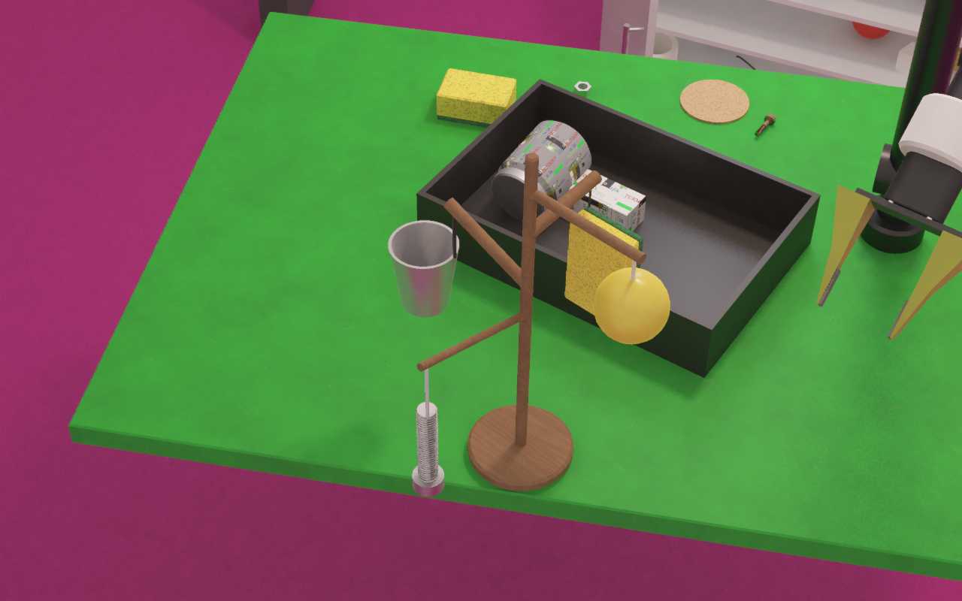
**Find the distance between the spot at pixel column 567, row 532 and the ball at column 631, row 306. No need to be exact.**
1.2 m

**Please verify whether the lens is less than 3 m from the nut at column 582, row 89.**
yes

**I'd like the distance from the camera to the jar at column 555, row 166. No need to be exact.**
1.9 m

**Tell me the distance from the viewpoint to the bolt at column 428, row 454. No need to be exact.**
1.5 m

